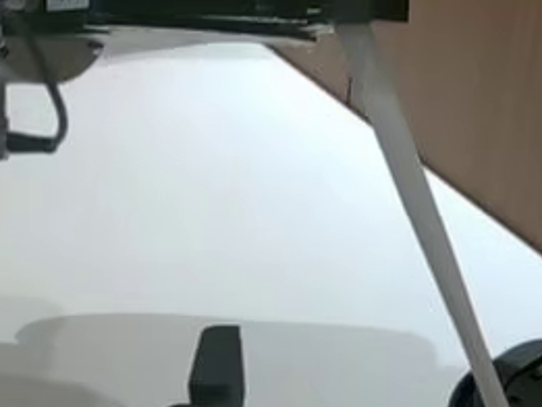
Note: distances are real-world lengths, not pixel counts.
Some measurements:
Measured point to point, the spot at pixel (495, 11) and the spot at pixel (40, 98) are 42.7 cm apart.
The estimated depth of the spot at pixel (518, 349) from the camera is 33.3 cm.
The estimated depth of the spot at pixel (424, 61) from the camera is 68.4 cm.
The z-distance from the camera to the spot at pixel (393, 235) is 61.2 cm.
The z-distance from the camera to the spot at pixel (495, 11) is 58.8 cm.
